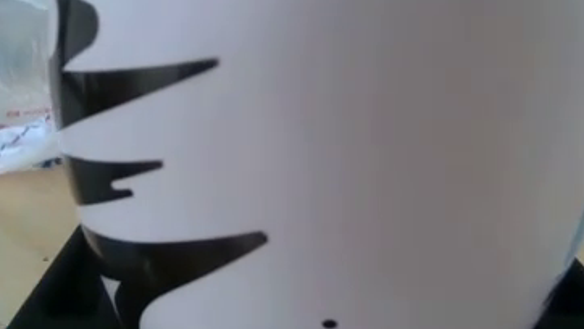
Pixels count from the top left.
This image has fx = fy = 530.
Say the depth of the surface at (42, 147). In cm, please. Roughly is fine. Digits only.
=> 41
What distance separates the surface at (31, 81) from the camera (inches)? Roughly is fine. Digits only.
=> 22
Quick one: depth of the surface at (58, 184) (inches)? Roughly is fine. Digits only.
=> 17
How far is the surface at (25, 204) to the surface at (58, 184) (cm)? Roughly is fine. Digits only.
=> 3
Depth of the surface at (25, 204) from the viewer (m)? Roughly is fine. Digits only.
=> 0.39
